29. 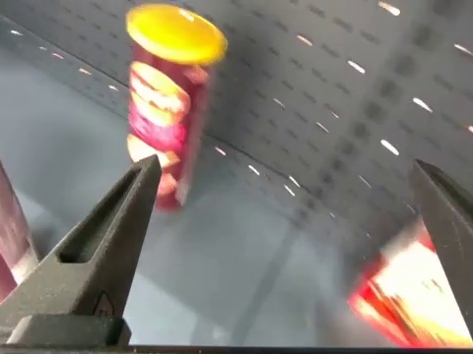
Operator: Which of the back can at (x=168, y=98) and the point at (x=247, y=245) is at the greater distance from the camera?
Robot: point at (x=247, y=245)
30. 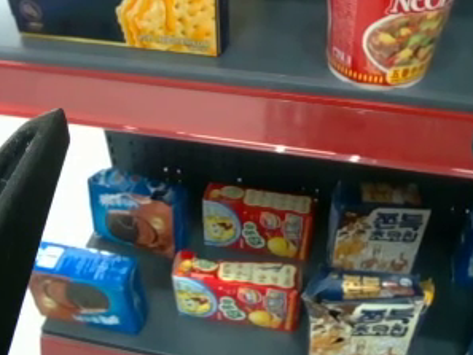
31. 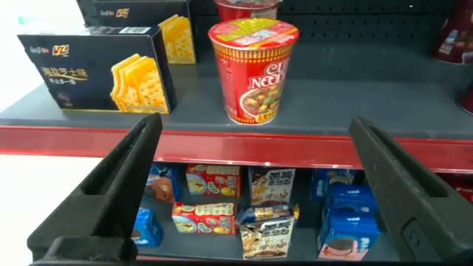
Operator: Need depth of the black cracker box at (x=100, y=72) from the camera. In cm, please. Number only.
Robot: 26.9
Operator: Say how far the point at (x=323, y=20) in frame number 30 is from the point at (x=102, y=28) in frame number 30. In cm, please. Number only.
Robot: 15.4
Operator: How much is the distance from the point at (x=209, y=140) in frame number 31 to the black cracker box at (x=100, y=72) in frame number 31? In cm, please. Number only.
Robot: 14.7
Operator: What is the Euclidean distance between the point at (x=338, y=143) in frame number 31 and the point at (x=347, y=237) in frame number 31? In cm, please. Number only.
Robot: 32.9
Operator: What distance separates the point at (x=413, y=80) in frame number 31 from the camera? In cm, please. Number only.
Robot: 35.8
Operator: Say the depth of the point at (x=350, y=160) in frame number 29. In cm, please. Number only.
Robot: 35.5
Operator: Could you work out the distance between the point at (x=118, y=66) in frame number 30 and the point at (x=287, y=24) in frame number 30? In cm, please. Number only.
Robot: 12.7
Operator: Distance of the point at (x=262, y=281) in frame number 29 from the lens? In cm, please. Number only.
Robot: 37.5
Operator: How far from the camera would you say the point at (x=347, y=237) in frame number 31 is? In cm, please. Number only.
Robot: 47.9
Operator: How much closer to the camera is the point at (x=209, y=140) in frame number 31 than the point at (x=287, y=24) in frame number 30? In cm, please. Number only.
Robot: 10.7
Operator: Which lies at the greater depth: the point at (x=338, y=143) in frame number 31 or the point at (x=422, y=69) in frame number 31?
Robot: point at (x=422, y=69) in frame number 31
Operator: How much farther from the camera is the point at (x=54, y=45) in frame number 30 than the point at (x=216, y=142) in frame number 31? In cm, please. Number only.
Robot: 7.5
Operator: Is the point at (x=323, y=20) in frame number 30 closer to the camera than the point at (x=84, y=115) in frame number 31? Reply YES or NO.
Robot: NO
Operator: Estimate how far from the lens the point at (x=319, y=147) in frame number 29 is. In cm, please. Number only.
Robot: 36.7
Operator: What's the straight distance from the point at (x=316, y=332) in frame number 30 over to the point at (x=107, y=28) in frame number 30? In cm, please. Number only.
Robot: 35.9
